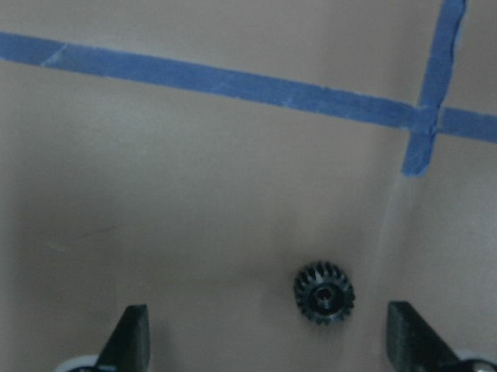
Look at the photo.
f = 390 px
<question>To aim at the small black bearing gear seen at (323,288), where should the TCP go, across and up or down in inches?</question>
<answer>right: 0.9 in, then up: 0.5 in</answer>
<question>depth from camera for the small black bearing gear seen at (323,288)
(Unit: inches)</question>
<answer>5.9 in</answer>
